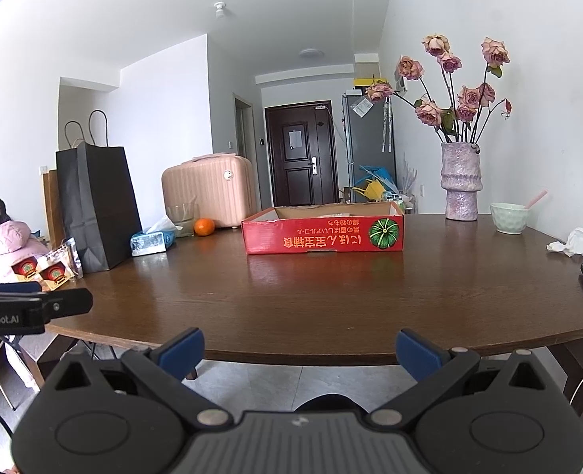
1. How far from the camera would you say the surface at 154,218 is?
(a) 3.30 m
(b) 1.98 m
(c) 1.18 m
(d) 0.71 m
a
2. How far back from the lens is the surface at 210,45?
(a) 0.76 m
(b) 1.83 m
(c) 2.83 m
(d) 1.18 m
c
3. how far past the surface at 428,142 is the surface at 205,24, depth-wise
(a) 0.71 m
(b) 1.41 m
a
